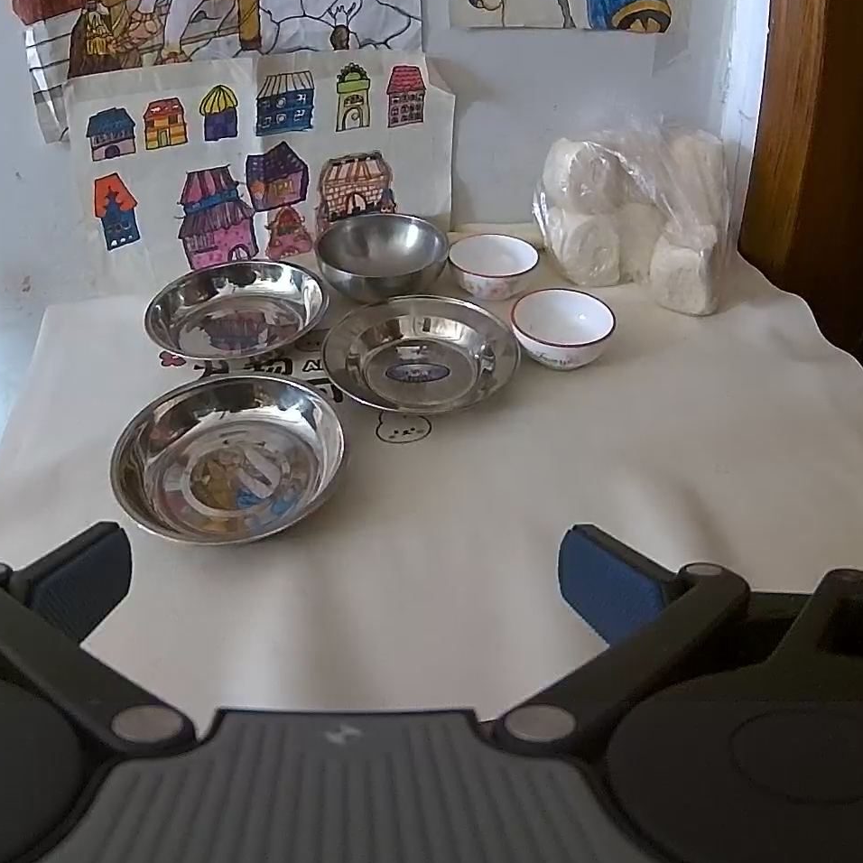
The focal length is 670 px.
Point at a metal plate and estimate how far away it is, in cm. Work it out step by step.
Pixel: (424, 354)
Edges: (324, 344), (517, 365)
Size in the image = sqrt((517 - 324)^2 + (365 - 344)^2) = 194 px
Physical size ≈ 15.8 cm
Depth = focal length * physical size / size in the image = 670 * 15.8 / 194 = 54.6 cm
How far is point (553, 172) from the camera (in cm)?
59.7
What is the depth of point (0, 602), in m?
0.074
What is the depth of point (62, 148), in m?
0.581
